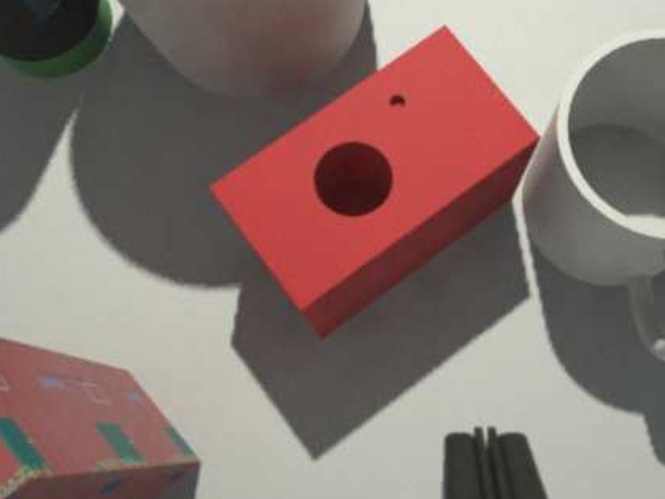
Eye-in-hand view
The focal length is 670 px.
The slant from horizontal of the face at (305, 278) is 0°.
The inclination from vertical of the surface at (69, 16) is 0°.
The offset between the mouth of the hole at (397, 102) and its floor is 0.3 centimeters.
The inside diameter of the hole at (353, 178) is 3.0 centimeters.
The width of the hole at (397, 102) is 0.6 centimeters.
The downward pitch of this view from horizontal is 73°.
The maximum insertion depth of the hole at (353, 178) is 3.8 centimeters.
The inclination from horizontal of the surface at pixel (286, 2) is 87°.
